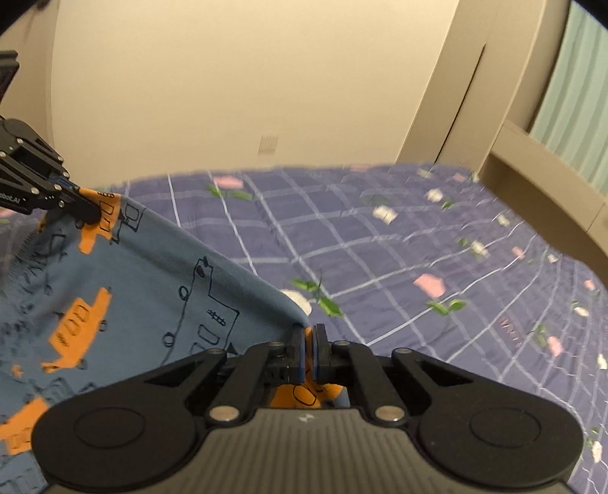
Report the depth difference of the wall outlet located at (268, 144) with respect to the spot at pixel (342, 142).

-0.198 metres

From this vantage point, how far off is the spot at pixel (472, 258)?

0.451 metres

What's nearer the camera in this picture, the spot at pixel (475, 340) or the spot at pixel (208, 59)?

the spot at pixel (475, 340)

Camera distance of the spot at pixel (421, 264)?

0.388 metres

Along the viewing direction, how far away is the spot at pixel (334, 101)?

1.207 metres

